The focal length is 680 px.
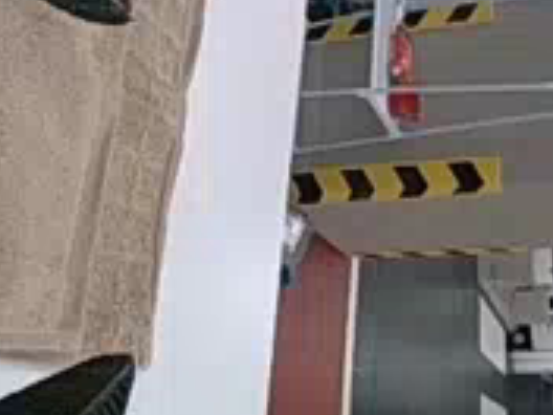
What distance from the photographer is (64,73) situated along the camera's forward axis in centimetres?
35.4

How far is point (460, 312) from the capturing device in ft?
17.953

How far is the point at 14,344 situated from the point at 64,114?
0.110 metres

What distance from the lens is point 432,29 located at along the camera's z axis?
2394 mm

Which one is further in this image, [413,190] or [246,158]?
[413,190]

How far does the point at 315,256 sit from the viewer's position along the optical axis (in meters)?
2.823

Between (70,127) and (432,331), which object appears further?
(432,331)

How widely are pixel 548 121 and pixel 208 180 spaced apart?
184.8cm

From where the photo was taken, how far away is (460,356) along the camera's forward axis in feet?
17.512

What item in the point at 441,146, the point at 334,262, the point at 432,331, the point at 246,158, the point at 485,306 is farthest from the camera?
the point at 485,306

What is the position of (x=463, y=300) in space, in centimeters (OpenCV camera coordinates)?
(160.1, 79.8, 570.5)

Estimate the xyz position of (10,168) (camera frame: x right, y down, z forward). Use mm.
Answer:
(-113, -17, 320)

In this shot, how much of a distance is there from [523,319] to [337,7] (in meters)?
6.443

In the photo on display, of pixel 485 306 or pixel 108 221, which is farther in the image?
pixel 485 306

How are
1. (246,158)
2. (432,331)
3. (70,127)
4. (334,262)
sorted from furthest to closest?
(432,331), (334,262), (246,158), (70,127)

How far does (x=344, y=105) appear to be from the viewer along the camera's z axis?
2.410 meters

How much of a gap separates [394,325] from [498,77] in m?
1.905

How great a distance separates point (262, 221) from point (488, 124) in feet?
5.401

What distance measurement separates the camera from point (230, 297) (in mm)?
505

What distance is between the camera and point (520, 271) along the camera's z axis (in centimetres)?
674.4

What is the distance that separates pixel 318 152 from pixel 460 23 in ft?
2.255

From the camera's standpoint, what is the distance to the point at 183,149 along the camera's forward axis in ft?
1.460

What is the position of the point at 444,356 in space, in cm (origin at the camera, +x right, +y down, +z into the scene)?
(122.2, 108.8, 486.7)
